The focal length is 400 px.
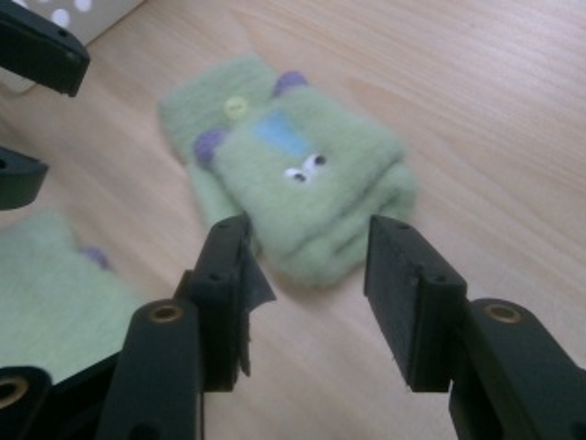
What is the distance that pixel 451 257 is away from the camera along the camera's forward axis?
158mm

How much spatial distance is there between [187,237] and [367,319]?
0.081m

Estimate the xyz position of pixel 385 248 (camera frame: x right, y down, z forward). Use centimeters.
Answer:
(2.0, 0.6, 8.7)

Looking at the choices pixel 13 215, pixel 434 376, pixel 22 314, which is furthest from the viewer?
pixel 13 215

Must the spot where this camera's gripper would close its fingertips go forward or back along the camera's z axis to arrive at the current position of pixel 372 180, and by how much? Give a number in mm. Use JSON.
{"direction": "forward", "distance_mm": 38}

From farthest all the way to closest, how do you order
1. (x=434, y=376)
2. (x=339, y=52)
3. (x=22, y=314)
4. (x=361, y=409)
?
1. (x=339, y=52)
2. (x=22, y=314)
3. (x=361, y=409)
4. (x=434, y=376)

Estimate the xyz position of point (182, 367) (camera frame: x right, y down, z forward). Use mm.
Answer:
(-14, 19, 50)

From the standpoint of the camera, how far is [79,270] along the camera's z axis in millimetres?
167

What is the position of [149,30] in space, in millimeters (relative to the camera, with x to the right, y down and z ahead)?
(-83, -110, 225)

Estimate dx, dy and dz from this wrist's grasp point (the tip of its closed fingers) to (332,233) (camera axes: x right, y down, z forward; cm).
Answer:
(1.1, -0.2, 3.2)

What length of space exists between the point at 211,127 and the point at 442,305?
13.2cm

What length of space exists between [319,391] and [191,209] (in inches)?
3.60

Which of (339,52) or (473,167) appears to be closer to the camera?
(473,167)

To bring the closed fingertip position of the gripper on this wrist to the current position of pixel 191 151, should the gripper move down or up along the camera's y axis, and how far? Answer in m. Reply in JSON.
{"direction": "up", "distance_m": 0.037}

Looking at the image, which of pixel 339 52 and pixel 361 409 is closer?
pixel 361 409

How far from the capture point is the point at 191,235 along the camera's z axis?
17.0 cm

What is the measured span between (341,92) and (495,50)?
7.8cm

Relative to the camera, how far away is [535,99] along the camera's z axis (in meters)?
0.185

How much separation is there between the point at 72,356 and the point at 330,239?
0.111 meters

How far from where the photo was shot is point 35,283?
0.166 meters

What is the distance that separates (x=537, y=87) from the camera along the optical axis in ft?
0.617

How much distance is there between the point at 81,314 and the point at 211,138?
0.090 m

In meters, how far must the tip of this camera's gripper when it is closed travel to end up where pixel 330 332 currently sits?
0.052

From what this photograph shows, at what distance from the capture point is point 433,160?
0.176 meters

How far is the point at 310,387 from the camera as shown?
5.57 inches

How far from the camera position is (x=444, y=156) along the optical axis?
17.7cm
